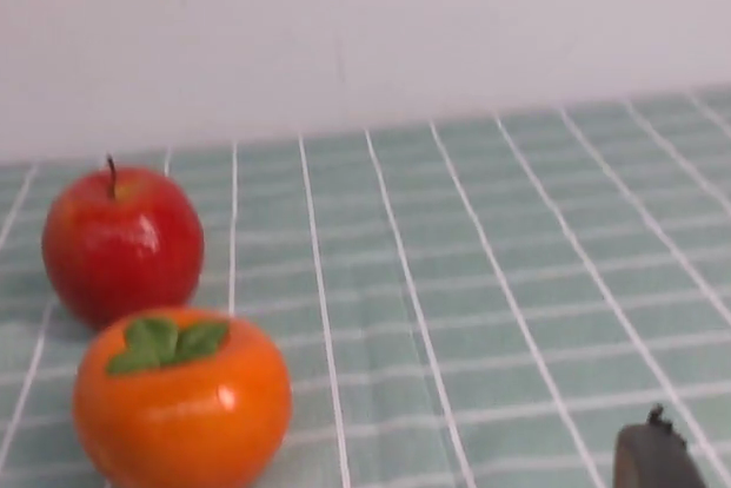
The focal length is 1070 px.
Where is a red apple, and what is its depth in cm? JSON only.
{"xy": [124, 248], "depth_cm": 50.7}
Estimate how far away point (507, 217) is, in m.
0.626
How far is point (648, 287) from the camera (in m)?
0.534
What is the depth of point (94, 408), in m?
0.396
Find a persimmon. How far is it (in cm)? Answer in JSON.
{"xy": [181, 406], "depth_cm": 38.6}
